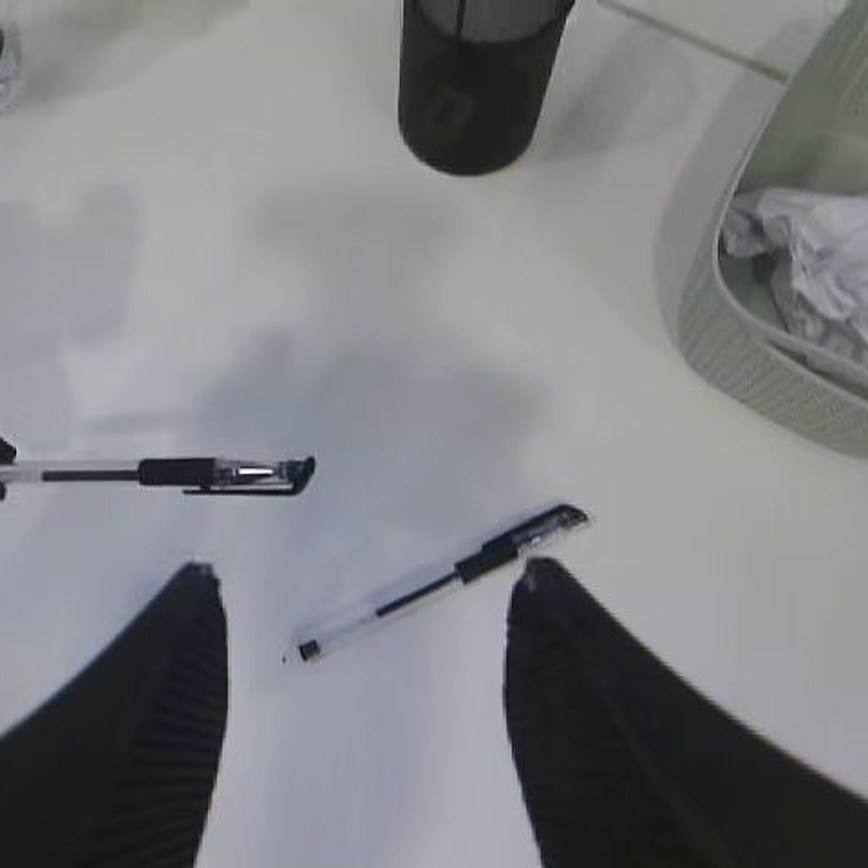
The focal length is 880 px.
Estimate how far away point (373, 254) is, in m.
0.49
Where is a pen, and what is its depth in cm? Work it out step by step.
Pixel: (507, 547)
Opposite edges: (299, 651), (580, 511)
Apparent span = √((580 - 299)² + (651 - 511)²) = 314 px
True span ≈ 15.0 cm
Depth = focal length × true span / apparent span = 880 × 15.0 / 314 = 42.0 cm
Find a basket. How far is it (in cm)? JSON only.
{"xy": [858, 122], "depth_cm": 49.3}
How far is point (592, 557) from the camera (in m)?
0.43
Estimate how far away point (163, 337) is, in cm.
47.1
